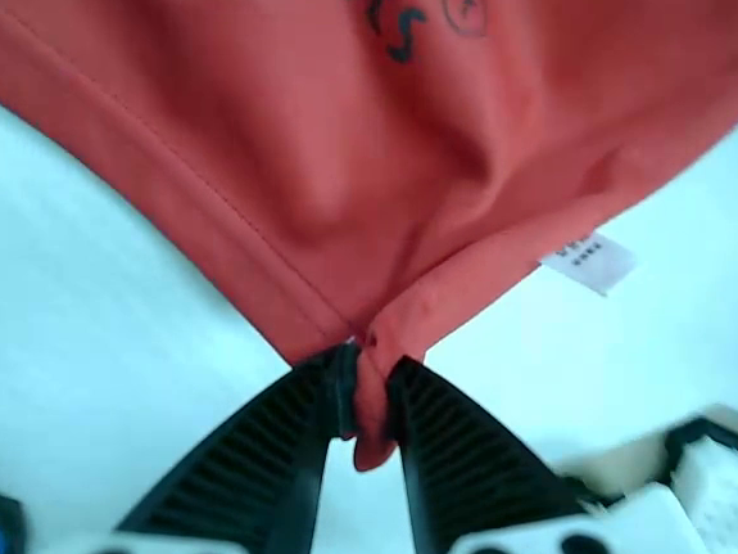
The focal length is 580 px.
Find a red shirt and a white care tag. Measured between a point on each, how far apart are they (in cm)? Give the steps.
Red shirt: pixel (411, 142), depth ≈ 14.9 cm
White care tag: pixel (589, 260), depth ≈ 17.6 cm
Gap in the image plane ≈ 6.2 cm
Depth gap = 17.6 - 14.9 = 2.7 cm
Straight-line distance = √(gap in the image plane² + depth gap²) = √(6.2² + 2.7²) = 6.8 cm
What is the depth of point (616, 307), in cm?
18.5
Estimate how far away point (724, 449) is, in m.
0.211
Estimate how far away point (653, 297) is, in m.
0.185
